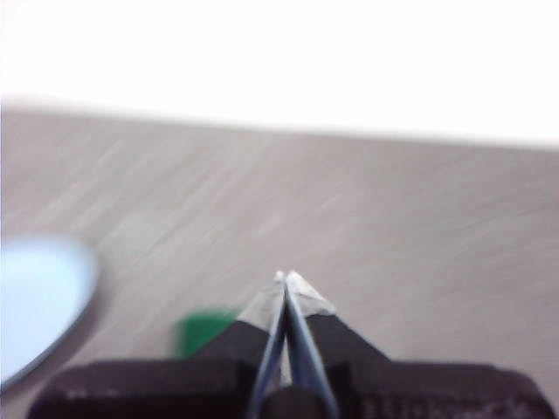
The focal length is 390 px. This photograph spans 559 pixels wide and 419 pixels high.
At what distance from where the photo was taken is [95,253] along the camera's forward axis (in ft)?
1.540

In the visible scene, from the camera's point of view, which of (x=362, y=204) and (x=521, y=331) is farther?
(x=362, y=204)

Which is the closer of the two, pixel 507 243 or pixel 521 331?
pixel 521 331

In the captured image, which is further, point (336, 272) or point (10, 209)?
point (10, 209)

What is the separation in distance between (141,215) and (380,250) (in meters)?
0.319

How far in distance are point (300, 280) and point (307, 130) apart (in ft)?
2.182

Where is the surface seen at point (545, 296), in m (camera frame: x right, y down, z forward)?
(0.261, 0.089, 0.398)

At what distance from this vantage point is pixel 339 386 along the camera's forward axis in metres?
0.064

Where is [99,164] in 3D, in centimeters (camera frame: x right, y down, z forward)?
(-31.3, -7.3, 66.2)

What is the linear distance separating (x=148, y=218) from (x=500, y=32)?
0.602m

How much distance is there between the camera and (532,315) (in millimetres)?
379

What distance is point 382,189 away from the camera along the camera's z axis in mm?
579

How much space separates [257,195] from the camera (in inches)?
22.65

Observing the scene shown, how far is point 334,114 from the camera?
2.493 feet

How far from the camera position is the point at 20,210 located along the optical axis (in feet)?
1.800

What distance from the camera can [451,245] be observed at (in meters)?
0.469

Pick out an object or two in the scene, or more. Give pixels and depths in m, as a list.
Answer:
- cloth (203, 333): 0.331 m

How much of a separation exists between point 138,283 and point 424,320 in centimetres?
29.8
